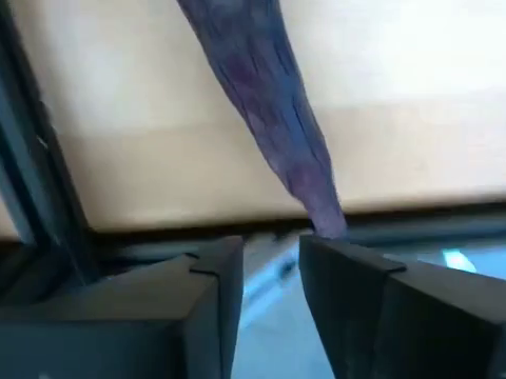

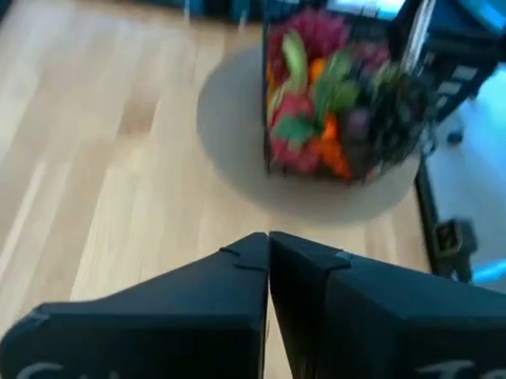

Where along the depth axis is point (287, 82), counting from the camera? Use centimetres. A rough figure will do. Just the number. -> 49
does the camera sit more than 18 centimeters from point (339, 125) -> yes
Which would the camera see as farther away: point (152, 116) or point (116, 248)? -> point (152, 116)
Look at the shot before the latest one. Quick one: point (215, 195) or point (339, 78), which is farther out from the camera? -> point (215, 195)
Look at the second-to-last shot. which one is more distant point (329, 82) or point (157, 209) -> point (157, 209)
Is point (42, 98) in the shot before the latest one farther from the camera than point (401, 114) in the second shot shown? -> no
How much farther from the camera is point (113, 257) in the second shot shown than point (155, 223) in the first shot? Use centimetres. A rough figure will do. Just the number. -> 26
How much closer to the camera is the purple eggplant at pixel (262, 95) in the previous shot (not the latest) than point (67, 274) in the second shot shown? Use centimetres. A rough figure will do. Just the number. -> 28
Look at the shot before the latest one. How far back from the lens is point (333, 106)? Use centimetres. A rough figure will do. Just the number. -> 13
